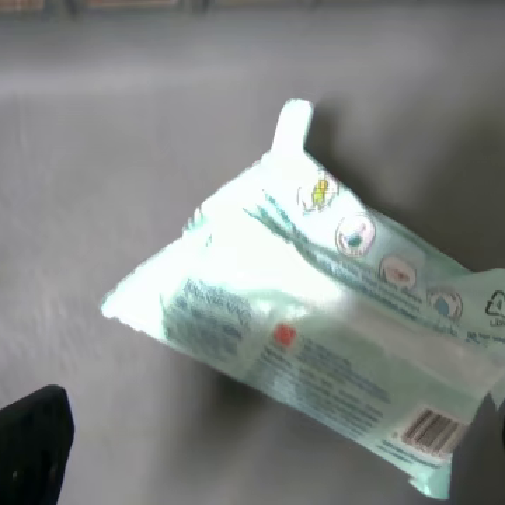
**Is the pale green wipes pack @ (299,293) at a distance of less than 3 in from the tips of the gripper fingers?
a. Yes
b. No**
a

